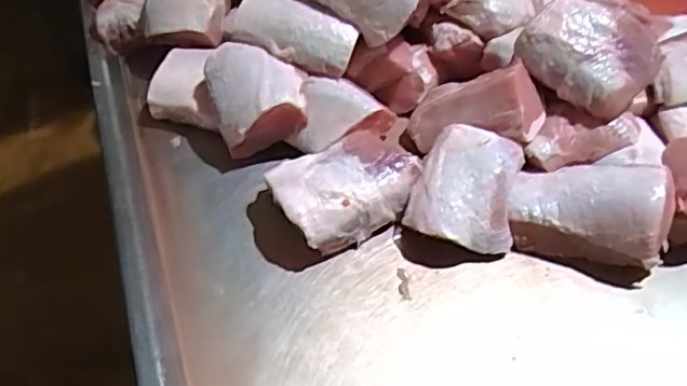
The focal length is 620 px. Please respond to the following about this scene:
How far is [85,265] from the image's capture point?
1524mm

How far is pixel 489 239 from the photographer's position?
70.7 centimetres

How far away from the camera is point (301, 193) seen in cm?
69.4

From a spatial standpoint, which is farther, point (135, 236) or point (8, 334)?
point (8, 334)

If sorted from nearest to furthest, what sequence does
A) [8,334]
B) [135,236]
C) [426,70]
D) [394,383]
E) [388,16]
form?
[394,383] → [135,236] → [388,16] → [426,70] → [8,334]

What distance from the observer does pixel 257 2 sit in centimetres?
82.6

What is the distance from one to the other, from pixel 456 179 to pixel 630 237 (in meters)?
0.198

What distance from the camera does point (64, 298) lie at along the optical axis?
4.907ft

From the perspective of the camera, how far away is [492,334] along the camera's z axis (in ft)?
2.148

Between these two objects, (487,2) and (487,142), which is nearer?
(487,142)

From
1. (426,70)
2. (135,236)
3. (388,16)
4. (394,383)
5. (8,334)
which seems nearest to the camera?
(394,383)

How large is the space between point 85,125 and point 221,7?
1.271 metres

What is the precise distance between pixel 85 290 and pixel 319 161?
1000 mm

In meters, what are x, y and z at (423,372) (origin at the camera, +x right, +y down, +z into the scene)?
(0.082, 0.182, 0.628)

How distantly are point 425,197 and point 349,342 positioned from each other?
0.193 metres

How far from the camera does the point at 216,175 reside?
2.637ft

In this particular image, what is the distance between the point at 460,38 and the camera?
871 millimetres

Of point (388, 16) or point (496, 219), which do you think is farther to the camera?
point (388, 16)

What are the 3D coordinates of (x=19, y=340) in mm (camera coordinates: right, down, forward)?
(-763, 348, 1462)

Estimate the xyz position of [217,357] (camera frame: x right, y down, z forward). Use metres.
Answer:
(-0.129, 0.169, 0.634)

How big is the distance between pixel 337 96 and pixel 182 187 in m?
0.231

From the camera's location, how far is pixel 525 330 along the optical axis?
2.176ft

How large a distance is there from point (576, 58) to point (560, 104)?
5.9cm
